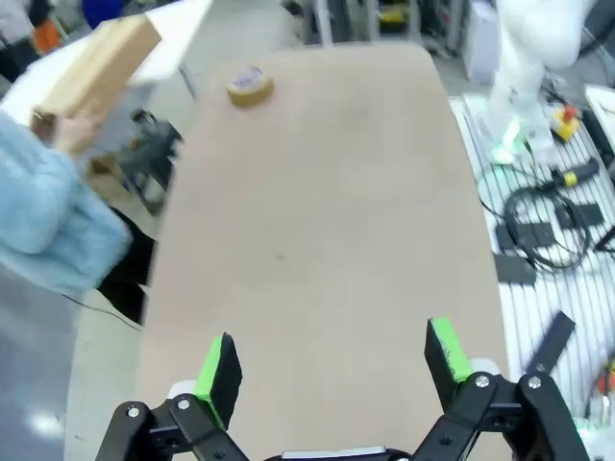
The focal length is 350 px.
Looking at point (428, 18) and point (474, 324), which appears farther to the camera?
point (428, 18)

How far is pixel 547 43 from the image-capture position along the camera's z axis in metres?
0.467

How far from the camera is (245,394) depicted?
481mm

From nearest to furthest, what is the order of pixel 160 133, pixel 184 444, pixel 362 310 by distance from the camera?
pixel 184 444, pixel 362 310, pixel 160 133

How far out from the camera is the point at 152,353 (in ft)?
1.732

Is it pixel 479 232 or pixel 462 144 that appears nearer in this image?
pixel 479 232

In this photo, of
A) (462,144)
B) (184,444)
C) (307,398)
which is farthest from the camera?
(462,144)

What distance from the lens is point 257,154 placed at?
27.31 inches

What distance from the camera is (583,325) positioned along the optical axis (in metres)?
0.561

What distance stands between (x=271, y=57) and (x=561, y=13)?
713mm

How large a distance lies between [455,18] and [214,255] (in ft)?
7.088

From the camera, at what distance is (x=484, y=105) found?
85.2cm

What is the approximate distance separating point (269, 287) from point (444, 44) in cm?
224.0

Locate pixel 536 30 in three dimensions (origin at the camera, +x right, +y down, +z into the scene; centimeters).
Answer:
(43.6, -38.7, 47.1)

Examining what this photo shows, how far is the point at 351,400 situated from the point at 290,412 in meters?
0.090

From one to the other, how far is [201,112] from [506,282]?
794 millimetres

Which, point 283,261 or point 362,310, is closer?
point 362,310

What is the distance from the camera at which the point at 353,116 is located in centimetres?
70.6

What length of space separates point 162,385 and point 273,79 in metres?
0.716

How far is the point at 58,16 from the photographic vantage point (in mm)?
3137

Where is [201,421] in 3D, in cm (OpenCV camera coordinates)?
(-3.0, 5.3, 8.6)

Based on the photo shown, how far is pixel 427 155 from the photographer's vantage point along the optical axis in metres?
0.634

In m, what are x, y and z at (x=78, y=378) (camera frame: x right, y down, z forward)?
(-1.164, 0.738, 1.399)
